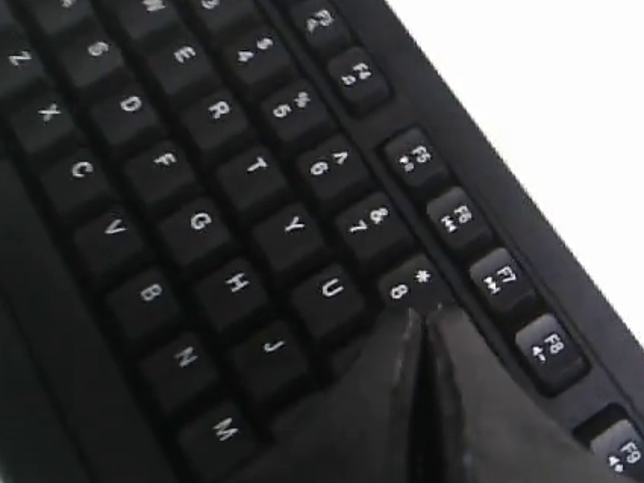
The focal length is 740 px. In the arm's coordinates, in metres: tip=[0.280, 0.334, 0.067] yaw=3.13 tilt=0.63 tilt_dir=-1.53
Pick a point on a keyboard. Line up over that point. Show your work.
Keyboard: at (203, 158)
Going straight down, the gripper lands at: (421, 403)
Gap right in the image: about -0.058 m
Gap up in the image: about 0.062 m
Image right, in the arm's axes = (cos(yaw), sin(yaw)) = (cos(3.13), sin(3.13)) = (-1.000, 0.012)
Image up, in the arm's axes = (-sin(yaw), cos(yaw)) = (-0.012, -1.000)
Move = gap right * image right + gap up * image up = -0.058 * (-1.000, 0.012) + 0.062 * (-0.012, -1.000) = (0.057, -0.063) m
Goal = tip + move = (0.280, 0.334) + (0.057, -0.063) = (0.337, 0.271) m
Length of the move = sqrt(0.057^2 + (-0.063)^2) = 0.085 m
Lined up before moving (within 0.02 m)? 0.085 >= 0.02, so no
